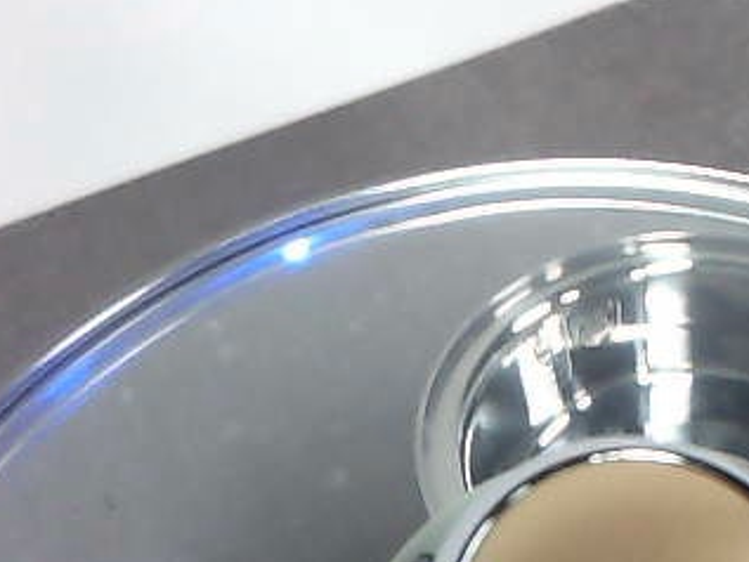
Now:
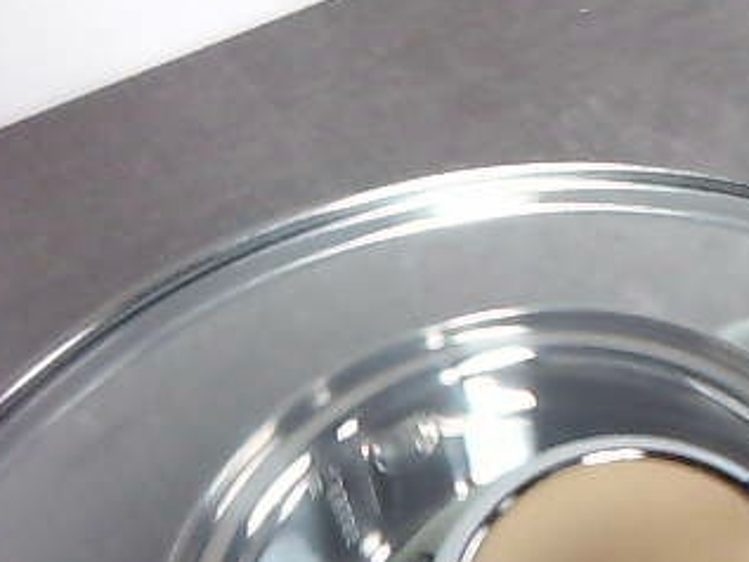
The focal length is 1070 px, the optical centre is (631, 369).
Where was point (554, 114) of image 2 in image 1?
[727, 116]
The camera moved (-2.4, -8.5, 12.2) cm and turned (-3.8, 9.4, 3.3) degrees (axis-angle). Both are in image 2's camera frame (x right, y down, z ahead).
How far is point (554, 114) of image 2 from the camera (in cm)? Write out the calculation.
In image 1: (727, 116)
Lens distortion: small
Corrected for the turn = (727, 116) rotated by (3.8, -9.4, -3.3) degrees = (534, 40)
Parallax in y = 40 - 114 = -74 px
Pixels from centre = 40 - 369 = -329 px
Depth = (focal length * move down - pixels from centre * move ahead) / parallax = (1070 * (-8.5) - (-329) * 12.2) / (-74) = (-9095 - (-4013.8)) / (-74) = -5081.2 / (-74) = 68.7 cm
